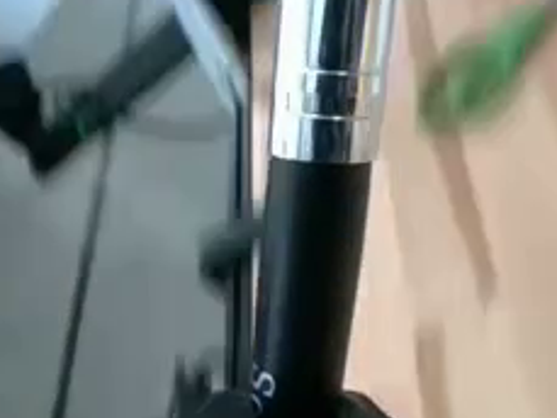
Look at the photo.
Input: Which is closer to the camera if you compare the thin brush at pixel (317, 69) and the spot at (502, 83)? Answer in JSON.
Output: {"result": "thin brush at pixel (317, 69)"}
Input: Can you tell me which is farther away, the spot at (83, 181) or the spot at (509, 103)? Answer in JSON.
Output: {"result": "spot at (83, 181)"}
Input: please estimate depth for the spot at (6, 285)
I need it in metres. Answer in JSON.
Output: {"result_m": 2.98}
Input: Depth of the spot at (178, 8) from the viewer, in metres? Answer in JSON.
Output: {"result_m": 0.61}
Input: Tell me the distance from the camera to the spot at (49, 336). I need it in metres. Answer in JSON.
Output: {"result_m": 2.49}
